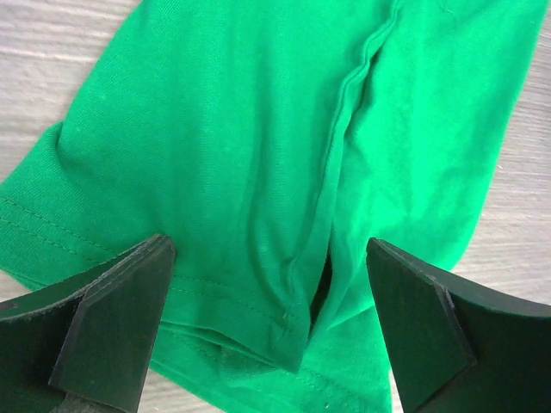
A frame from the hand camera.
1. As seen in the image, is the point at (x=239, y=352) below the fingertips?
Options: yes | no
yes
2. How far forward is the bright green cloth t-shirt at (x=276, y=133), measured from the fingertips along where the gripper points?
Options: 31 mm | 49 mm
49 mm
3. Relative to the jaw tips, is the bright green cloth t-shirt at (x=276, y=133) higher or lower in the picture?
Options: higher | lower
higher
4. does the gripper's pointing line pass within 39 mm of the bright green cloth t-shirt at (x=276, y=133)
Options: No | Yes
Yes
